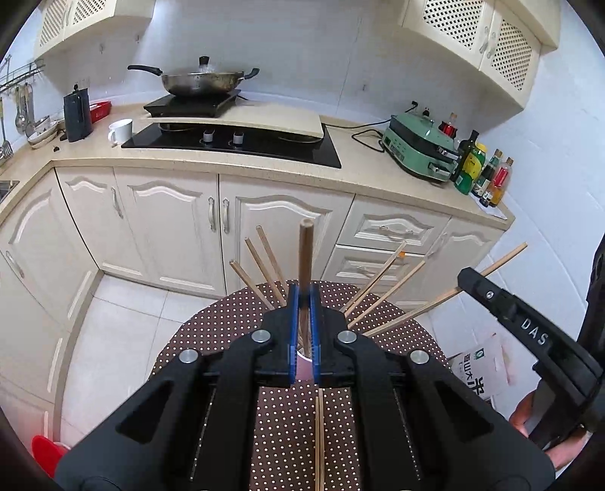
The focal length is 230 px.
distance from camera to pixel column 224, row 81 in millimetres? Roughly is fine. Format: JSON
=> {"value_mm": 610}
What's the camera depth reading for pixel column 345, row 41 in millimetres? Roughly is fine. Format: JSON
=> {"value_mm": 757}
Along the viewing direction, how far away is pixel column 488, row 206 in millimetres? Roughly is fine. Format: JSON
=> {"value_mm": 810}
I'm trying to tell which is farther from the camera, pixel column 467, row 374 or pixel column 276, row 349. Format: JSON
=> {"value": "pixel column 467, row 374"}
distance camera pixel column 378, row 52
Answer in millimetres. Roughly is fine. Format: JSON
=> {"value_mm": 784}
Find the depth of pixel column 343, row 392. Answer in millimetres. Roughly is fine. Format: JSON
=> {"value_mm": 305}
